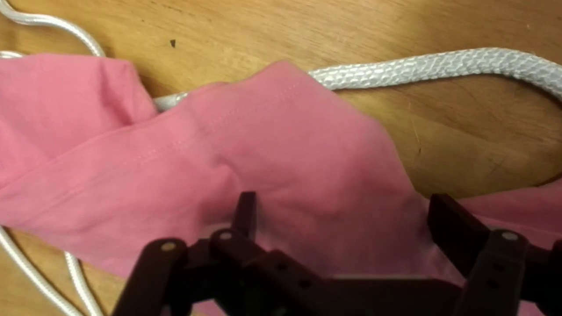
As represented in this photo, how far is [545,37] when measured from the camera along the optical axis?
17.6 cm

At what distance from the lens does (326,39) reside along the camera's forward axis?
0.18 meters

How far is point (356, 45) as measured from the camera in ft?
0.60

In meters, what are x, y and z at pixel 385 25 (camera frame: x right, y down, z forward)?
(0.058, -0.076, 0.181)

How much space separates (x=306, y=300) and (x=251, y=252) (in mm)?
31

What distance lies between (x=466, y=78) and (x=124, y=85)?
0.621ft

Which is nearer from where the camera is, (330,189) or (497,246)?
(497,246)

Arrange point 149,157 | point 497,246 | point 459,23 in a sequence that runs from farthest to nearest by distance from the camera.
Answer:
point 459,23 → point 149,157 → point 497,246

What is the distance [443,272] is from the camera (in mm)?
161

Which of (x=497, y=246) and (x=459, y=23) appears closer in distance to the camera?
(x=497, y=246)

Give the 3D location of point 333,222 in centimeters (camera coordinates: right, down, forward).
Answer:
(2.5, 3.1, 16.1)

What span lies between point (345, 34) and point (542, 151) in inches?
5.09

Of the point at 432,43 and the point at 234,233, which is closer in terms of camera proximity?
the point at 234,233

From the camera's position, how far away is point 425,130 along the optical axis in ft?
0.61

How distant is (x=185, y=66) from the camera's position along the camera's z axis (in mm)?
191

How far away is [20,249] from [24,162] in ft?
0.24

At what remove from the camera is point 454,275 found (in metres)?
0.16

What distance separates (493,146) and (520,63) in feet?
0.15

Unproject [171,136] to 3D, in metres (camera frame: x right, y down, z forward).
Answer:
(-0.055, -0.012, 0.158)

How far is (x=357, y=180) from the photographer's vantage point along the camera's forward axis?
0.522ft

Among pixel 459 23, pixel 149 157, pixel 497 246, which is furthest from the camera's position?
pixel 459 23

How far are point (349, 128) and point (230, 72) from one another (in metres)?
0.08

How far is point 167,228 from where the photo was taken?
160 millimetres
